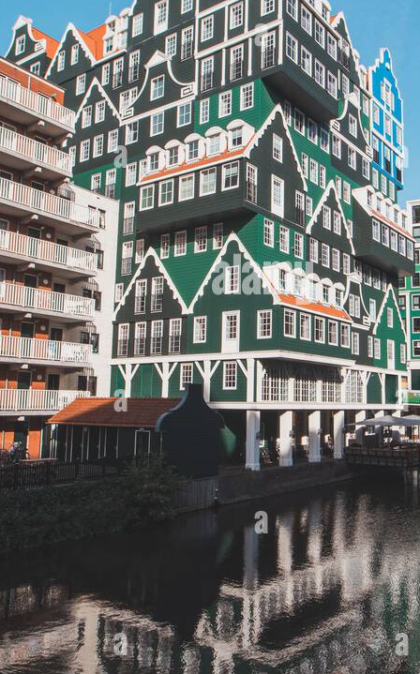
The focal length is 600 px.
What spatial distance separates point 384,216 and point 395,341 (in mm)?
11778

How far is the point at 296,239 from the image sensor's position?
133 feet

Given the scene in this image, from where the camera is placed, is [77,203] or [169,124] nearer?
[77,203]

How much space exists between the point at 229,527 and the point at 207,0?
36.7m

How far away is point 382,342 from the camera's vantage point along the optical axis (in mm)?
52784

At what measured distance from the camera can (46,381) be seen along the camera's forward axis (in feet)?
110

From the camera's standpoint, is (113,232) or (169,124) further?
(169,124)

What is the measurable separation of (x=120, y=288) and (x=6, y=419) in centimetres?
1657

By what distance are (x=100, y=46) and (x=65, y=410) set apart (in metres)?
36.3

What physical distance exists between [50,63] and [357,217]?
32.2 metres

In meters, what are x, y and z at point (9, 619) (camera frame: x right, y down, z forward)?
(-4.73, 6.73, 15.06)

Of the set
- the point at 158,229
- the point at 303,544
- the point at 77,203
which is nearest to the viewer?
the point at 303,544

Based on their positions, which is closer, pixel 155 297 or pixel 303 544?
pixel 303 544

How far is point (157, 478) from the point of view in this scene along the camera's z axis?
84.5ft

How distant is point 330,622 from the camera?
48.0 feet

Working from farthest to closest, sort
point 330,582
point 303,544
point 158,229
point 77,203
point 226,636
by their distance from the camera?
1. point 158,229
2. point 77,203
3. point 303,544
4. point 330,582
5. point 226,636

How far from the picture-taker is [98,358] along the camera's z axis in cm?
3537

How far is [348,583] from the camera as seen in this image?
58.7 ft

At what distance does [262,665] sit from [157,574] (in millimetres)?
7061

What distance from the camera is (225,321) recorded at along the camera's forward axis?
3742 cm

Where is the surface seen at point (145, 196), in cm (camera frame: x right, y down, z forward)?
(-436, -985, 4224)

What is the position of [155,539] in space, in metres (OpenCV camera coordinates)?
(-2.02, 7.68, 23.40)

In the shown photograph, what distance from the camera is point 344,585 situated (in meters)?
17.7
